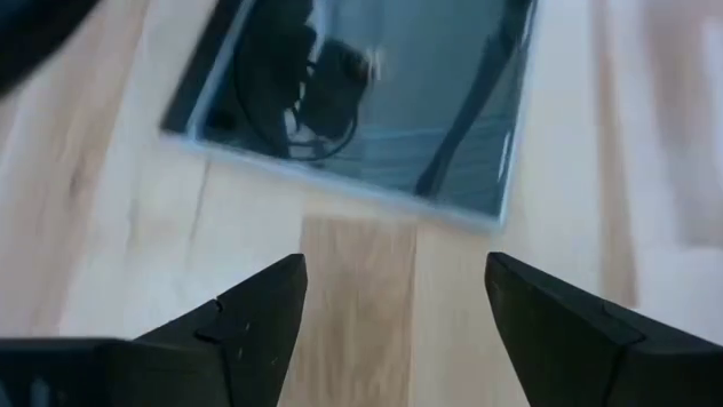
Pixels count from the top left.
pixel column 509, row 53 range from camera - 0.18m.
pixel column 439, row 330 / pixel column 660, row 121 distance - 0.15m.
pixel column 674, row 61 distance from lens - 0.19m.
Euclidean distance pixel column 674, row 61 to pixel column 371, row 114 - 0.16m.
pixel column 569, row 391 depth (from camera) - 0.07m.
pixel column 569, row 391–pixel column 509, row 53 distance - 0.16m.
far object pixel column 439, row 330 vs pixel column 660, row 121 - Pixel column 660, row 121.
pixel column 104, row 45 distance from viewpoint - 0.18m.
